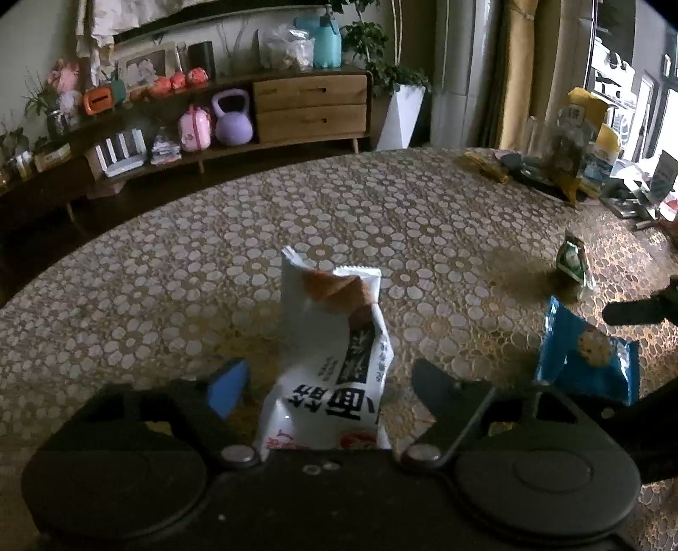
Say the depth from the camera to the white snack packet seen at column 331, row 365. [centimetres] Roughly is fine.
14
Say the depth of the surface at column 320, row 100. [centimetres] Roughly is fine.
119
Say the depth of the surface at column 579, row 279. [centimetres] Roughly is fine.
18
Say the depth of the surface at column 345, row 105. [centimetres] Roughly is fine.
124
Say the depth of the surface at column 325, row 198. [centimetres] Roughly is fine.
30
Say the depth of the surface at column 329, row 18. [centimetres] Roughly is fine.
102
